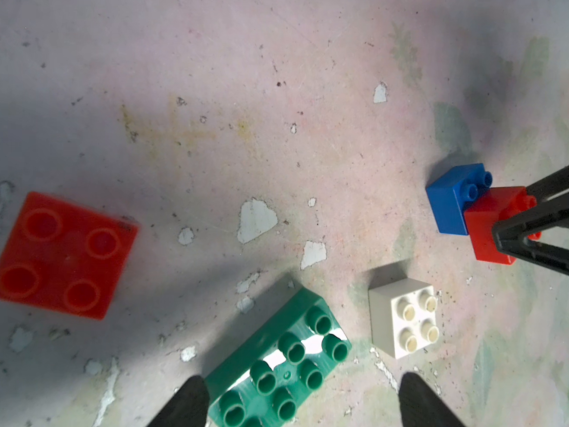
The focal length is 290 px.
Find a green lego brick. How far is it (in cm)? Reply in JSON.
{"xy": [275, 370], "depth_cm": 12.3}
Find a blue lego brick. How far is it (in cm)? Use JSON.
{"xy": [463, 185], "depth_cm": 16.8}
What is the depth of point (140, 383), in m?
0.12
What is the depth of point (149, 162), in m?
0.12
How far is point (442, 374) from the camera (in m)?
0.20
